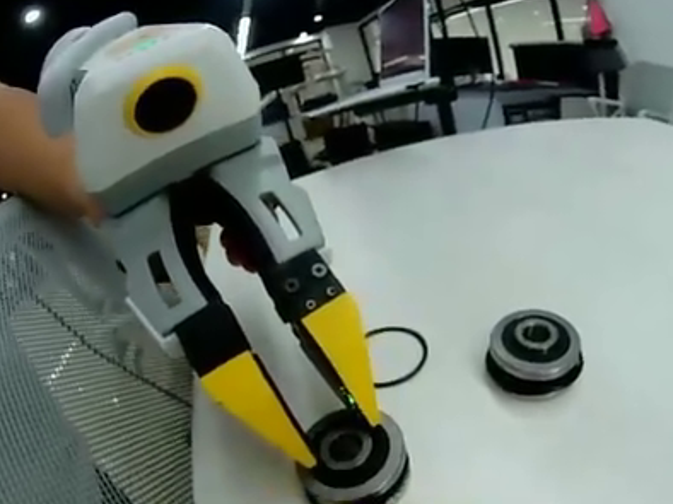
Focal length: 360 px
Between the wheel at pixel (352, 457) and point (139, 140), how far is it? Report lengths in cm. No need to be exact. Answer: Around 14 cm.
How much distance separates the camera from point (274, 248)? Report lengths in cm. No need to be exact. Answer: Around 14 cm.
Can you tell me which is farther away, point (161, 286) or the wheel at pixel (352, 457)? Answer: Point (161, 286).
So how far is point (544, 339) from point (497, 460)? Report lengths in cm. No need to be exact. Answer: Around 6 cm.
Estimate the camera's range to point (139, 140). Report lengths in cm. No need to be exact. Answer: Around 11 cm.
I need to know if point (544, 339) is closer than 30 cm to the camera. Answer yes or no. Answer: Yes.
How far off is point (269, 151) from whoever took this picture? Report lengths in cm. No need to be exact. Answer: Around 16 cm.
